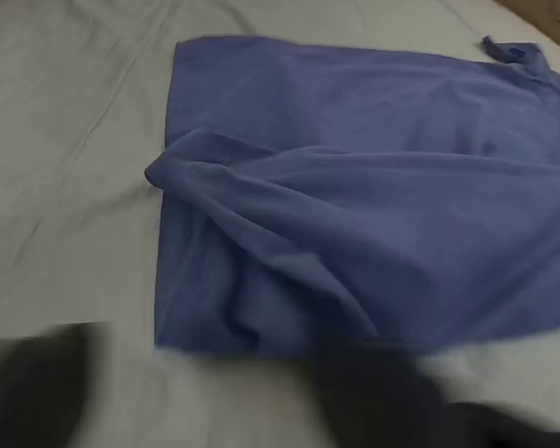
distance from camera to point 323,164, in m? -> 0.226 m
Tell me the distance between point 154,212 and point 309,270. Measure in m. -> 0.099 m
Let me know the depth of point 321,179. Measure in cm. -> 21.7 cm
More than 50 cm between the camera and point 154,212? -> nope
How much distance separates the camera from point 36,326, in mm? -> 150 mm
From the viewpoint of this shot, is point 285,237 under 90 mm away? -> nope
